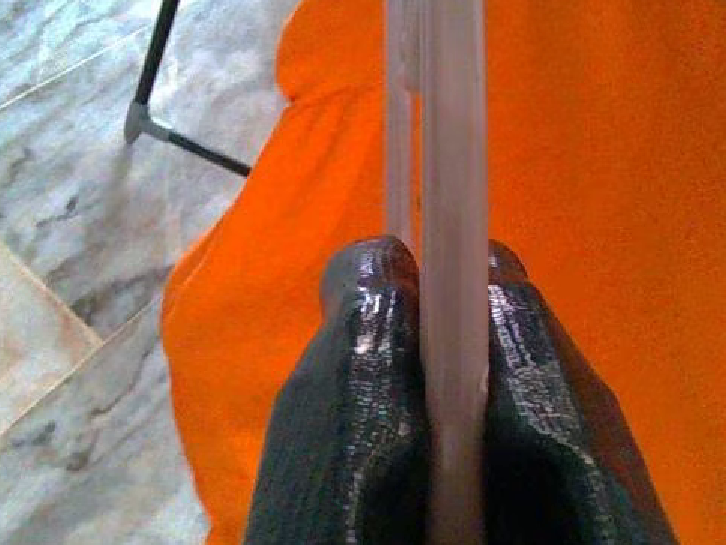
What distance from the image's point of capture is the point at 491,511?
6.2 centimetres

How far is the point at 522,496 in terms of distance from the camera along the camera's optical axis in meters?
0.06

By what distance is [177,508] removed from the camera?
0.74m

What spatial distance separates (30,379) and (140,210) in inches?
9.50

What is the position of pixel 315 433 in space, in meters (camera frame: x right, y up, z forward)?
(-0.004, -0.015, 0.057)

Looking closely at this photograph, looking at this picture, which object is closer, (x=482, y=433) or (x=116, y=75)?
(x=482, y=433)

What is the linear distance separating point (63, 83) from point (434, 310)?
0.91 metres

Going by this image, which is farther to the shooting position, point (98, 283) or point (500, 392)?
point (98, 283)

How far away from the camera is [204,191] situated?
86.0cm

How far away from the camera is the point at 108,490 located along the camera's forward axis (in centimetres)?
72.0

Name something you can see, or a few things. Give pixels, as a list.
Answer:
- pale pink hanger [437,72]
- orange shirt [662,191]

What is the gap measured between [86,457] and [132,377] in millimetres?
99

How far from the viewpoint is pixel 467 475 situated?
0.202 ft

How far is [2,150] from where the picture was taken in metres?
0.78

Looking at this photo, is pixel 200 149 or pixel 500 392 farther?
pixel 200 149

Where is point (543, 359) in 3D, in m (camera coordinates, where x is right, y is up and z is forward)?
(0.019, -0.009, 0.062)

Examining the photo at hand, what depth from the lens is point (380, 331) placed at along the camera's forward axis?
0.06m

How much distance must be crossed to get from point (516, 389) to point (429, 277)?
0.047ft
